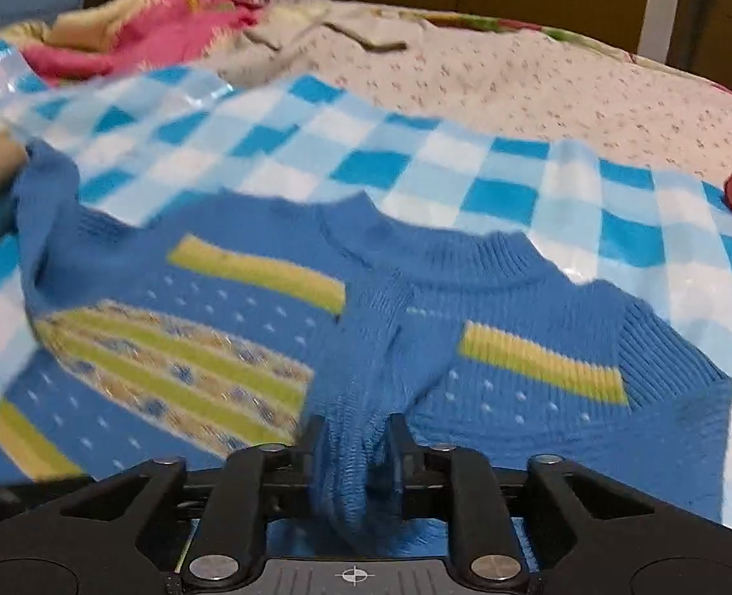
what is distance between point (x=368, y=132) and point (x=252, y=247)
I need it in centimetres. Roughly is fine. I'd say 20 centimetres.
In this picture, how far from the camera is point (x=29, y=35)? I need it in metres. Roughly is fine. 0.62 metres from the camera.
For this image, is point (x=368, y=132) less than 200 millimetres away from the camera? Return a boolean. False
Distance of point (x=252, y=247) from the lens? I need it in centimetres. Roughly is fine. Estimated at 29 centimetres.
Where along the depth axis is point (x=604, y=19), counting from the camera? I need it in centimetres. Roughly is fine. Point (x=604, y=19) sits about 159 centimetres away.
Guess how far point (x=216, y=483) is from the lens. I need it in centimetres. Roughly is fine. 8 centimetres, roughly.
